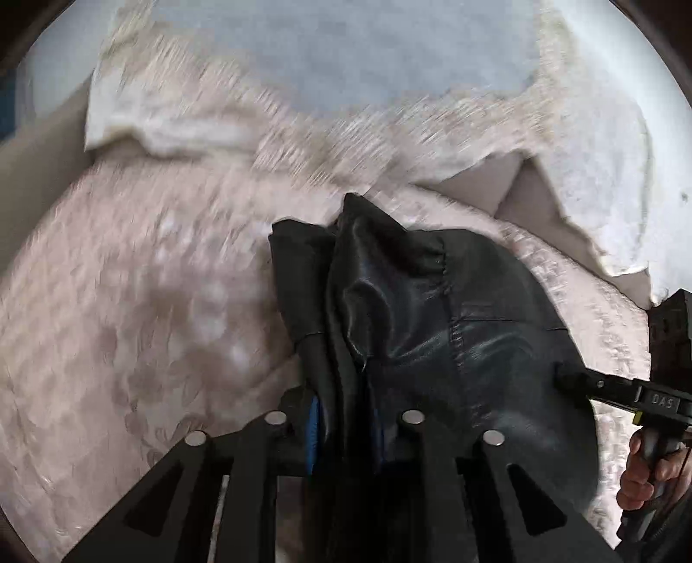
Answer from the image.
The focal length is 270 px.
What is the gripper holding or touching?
It is holding a black, leather-like item.
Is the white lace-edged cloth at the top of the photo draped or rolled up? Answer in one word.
Draped
depth of the quilted sofa seat located at <130, 302>
Roughly is fine.
5 in
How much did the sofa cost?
Can't tell from the photo.
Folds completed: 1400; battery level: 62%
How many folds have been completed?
1400 folds
